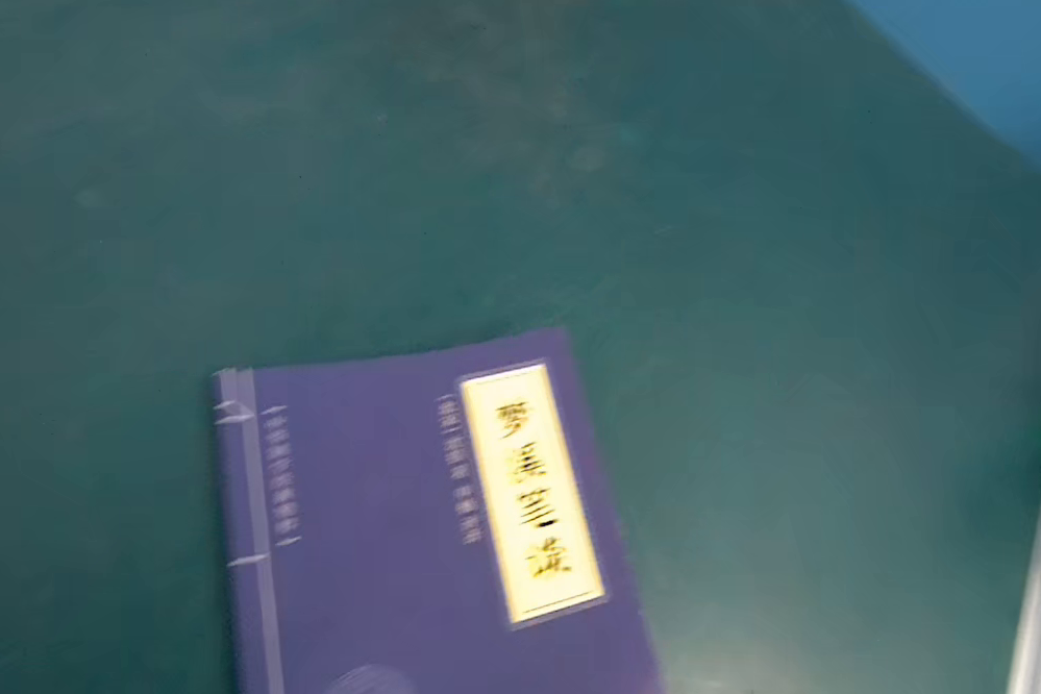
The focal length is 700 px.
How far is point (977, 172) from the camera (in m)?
0.51
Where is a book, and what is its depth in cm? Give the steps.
Location: (423, 638)
Edge pixels: (235, 671), (644, 617)
Span in the image = √((644 − 235)² + (671 − 617)²) = 413 px
Actual span ≈ 13.6 cm
Depth = focal length × actual span ÷ span in the image = 700 × 13.6 ÷ 413 = 23.1 cm
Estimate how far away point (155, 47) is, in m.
0.28
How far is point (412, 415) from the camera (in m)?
0.26
